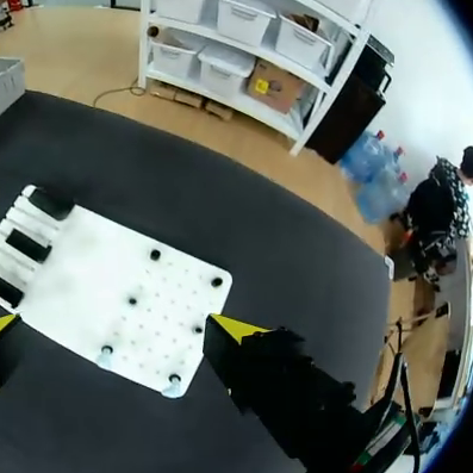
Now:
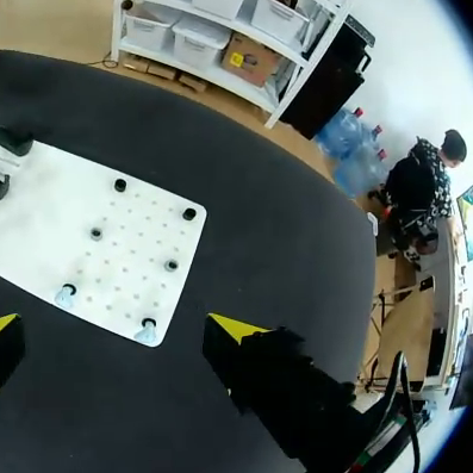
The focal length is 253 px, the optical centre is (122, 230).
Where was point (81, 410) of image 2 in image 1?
[111, 446]
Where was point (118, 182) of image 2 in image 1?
[153, 252]
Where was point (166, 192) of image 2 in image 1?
[196, 260]
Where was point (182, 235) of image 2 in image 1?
[210, 302]
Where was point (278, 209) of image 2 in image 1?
[299, 268]
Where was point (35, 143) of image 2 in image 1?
[74, 208]
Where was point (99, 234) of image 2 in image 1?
[135, 301]
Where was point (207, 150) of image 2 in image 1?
[237, 213]
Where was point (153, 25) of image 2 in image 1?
[179, 52]
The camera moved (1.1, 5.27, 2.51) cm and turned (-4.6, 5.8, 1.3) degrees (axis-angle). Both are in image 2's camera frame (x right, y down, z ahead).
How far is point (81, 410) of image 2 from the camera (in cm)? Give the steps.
Match in image 1: (111, 446)
Lens distortion: too large to triangulate
Depth ~ 19.9 cm
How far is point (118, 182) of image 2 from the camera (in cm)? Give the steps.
Match in image 1: (153, 252)
Lens distortion: small
With the camera's turn undone = (153, 252) rotated by (4.6, -5.8, -1.3) degrees = (127, 231)
Disparity in y = 231 - 182 = 49 px
Pixels from centre = 231 - 230 = 1 px
Depth = (focal length * move down - pixels from centre * move ahead) / disparity = (253 * 5.27 - 1 * 2.51) / 49 = (1333.31 - 2.51) / 49 = 1330.8 / 49 = 27.2 cm
